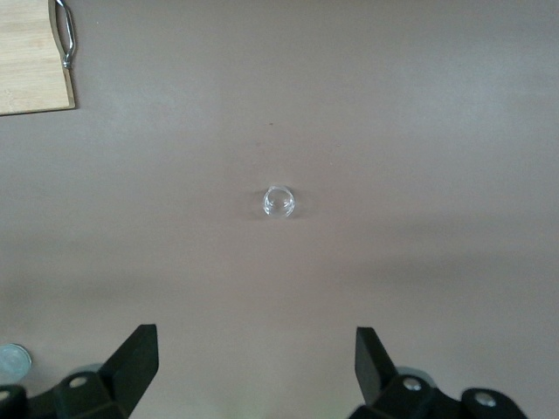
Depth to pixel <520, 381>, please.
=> 0.638m
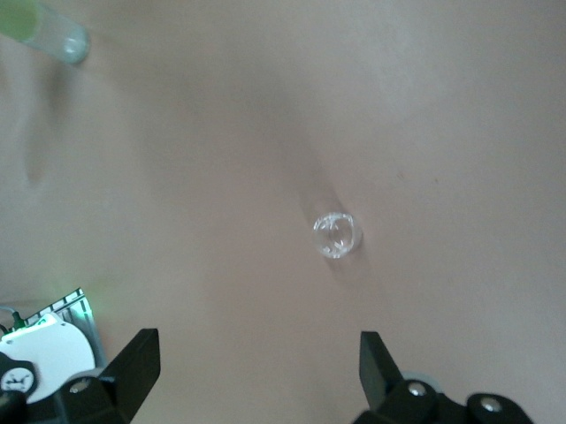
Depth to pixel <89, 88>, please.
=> 0.600m
